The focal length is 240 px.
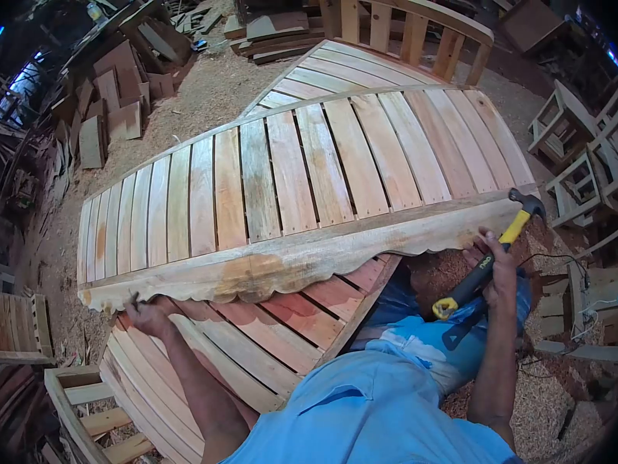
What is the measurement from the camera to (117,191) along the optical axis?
0.62m

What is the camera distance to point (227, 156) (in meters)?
0.56

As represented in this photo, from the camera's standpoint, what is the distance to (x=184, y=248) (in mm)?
519

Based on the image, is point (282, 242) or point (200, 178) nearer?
point (282, 242)

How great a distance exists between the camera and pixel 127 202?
1.945 ft

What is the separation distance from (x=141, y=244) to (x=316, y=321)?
1.689ft

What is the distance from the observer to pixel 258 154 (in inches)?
21.68

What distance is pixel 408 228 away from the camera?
0.46 metres

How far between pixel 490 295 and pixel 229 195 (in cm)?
59.3

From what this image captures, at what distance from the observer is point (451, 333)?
41.2 cm

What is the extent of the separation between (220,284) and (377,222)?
0.36 meters

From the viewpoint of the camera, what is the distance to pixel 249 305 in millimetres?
511

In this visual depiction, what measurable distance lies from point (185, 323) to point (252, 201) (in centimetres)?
36.0

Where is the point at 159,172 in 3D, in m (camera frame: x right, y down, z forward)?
(-0.452, -0.185, 0.600)

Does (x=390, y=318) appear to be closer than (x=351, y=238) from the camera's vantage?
No

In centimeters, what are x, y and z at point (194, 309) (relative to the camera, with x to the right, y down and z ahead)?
(-28.9, 19.5, 52.7)

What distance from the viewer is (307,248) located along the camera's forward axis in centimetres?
47.8

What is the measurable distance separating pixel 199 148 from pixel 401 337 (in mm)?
723

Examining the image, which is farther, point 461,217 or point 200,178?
point 200,178

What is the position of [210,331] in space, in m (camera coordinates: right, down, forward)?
(-0.240, 0.243, 0.507)

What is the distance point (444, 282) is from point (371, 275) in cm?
51.8
